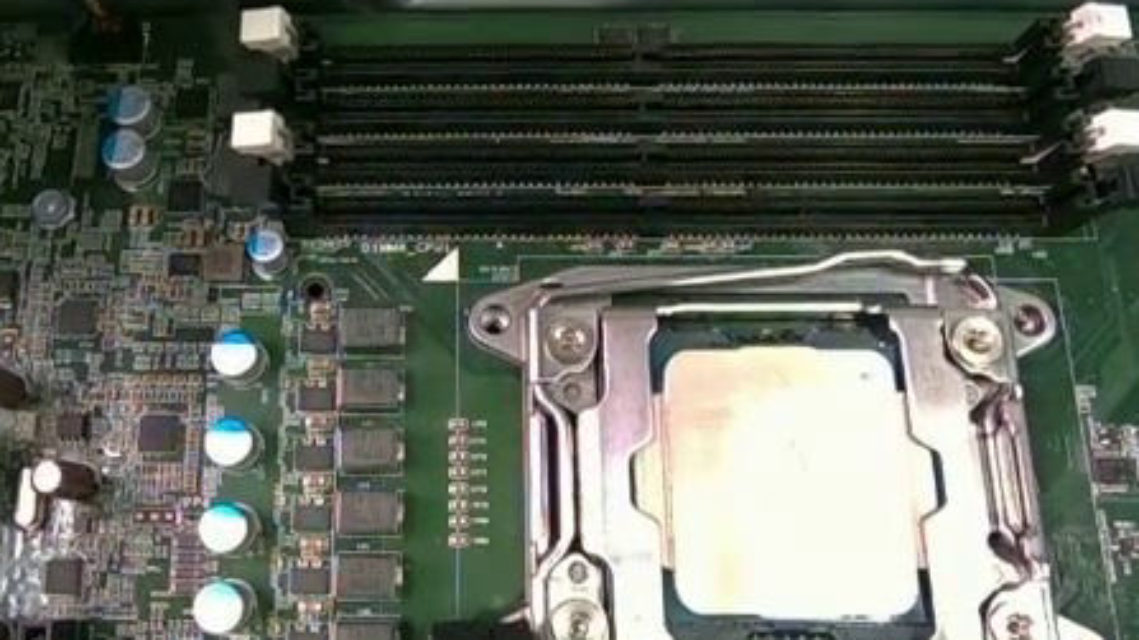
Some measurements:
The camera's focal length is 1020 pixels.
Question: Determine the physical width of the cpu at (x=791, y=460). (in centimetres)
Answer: About 4.8 cm.

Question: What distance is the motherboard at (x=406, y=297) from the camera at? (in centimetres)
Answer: Roughly 18.2 cm.

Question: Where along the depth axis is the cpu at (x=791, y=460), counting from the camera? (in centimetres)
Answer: Estimated at 16.4 cm.

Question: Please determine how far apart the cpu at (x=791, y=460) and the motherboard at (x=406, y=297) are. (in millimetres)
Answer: Close to 70 mm.

